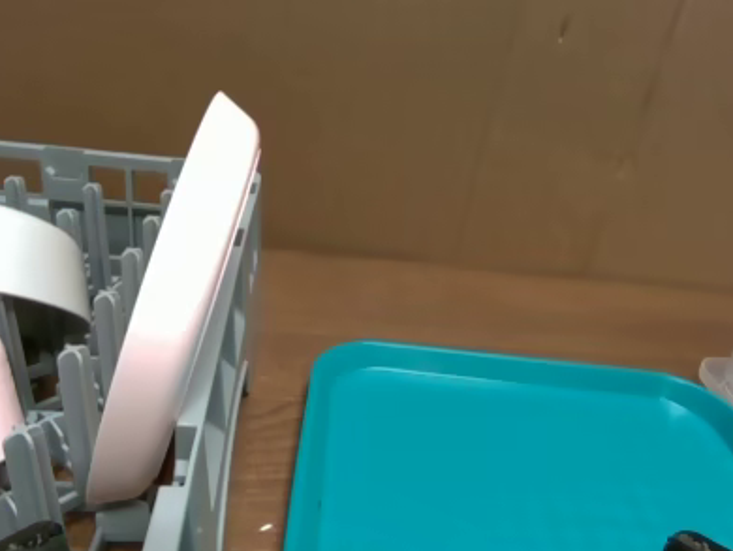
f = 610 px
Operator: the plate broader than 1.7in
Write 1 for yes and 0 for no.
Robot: 0
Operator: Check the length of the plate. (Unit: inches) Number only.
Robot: 6.0
